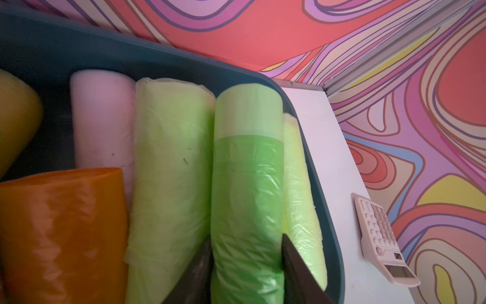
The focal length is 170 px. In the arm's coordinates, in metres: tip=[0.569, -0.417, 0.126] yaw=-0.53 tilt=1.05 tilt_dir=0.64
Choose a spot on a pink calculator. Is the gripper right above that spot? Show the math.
Pink calculator: pixel (381, 236)
Going straight down, the gripper lands at: (244, 245)
Gap right in the image ≈ 0.379 m
Gap up in the image ≈ 0.006 m
Image right, in the arm's axes = (cos(yaw), sin(yaw)) = (cos(-0.53), sin(-0.53)) = (0.863, -0.506)
Image up, in the arm's axes = (-sin(yaw), cos(yaw)) = (0.506, 0.863)
Move = gap right · image right + gap up · image up = 0.379 · (0.863, -0.506) + 0.006 · (0.506, 0.863) = (0.330, -0.187) m
Target = tip + move = (0.569, -0.417) + (0.330, -0.187) = (0.899, -0.604) m
Length of the move = √(0.330² + (-0.187)²) = 0.379 m
Lined up (within 0.02 m)? 0.379 ≥ 0.02, so no
